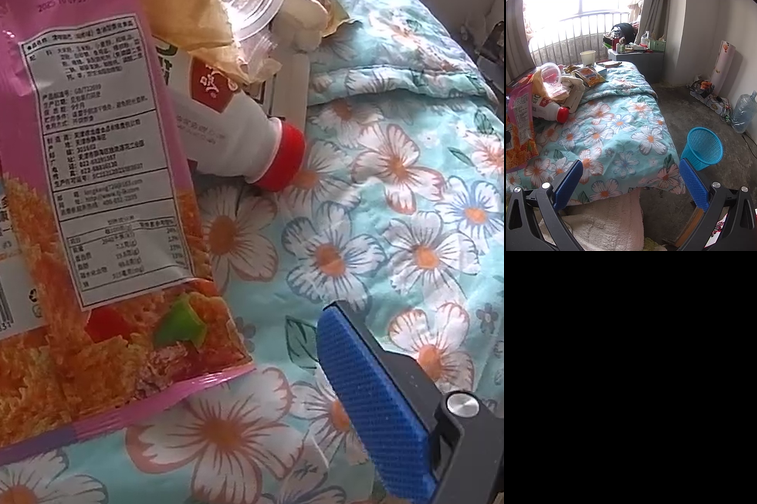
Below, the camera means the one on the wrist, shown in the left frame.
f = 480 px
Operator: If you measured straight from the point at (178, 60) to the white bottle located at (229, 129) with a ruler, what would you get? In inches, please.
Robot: 1.8 in.
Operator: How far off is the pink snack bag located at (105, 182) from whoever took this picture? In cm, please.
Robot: 19.6 cm.
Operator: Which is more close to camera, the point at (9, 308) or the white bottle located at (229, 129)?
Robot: The point at (9, 308).
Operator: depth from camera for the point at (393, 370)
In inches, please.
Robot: 3.7 in.
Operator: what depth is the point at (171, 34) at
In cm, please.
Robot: 22.3 cm.
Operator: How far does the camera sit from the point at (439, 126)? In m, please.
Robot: 0.357 m.
